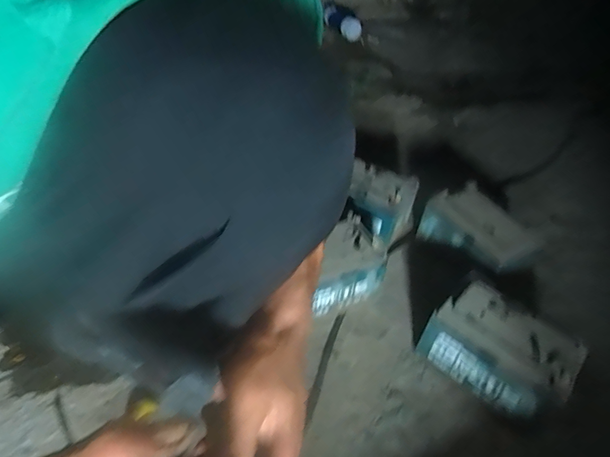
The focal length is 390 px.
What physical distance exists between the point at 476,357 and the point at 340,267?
183mm

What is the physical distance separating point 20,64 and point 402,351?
49.8 cm

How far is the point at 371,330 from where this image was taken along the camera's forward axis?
0.54 meters

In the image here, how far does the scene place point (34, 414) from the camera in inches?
16.89

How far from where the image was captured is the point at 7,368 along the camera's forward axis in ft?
1.53

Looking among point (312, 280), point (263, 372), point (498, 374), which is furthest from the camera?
point (498, 374)

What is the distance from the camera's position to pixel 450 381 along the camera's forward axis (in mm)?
491

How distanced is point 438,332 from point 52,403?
446mm

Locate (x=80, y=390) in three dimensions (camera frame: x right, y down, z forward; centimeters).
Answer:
(-25.6, 18.5, 45.0)

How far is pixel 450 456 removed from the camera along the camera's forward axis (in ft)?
1.45

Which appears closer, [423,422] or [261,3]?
[261,3]

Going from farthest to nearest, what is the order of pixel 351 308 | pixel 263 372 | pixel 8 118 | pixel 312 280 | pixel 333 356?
pixel 351 308 > pixel 333 356 > pixel 312 280 > pixel 263 372 > pixel 8 118

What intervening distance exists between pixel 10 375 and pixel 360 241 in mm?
449

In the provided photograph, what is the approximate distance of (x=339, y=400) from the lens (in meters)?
0.47

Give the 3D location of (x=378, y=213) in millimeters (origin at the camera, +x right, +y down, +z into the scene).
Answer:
(116, -24, 616)

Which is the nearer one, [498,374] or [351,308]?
[498,374]

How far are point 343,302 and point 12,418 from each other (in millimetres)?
395

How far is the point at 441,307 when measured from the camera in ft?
1.52

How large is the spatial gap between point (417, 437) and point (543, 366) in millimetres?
158

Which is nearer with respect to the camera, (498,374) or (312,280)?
(312,280)

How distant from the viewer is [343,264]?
1.614 feet

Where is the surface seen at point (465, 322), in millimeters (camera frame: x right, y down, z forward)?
(184, 108, 451)

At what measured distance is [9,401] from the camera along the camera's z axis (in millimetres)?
439
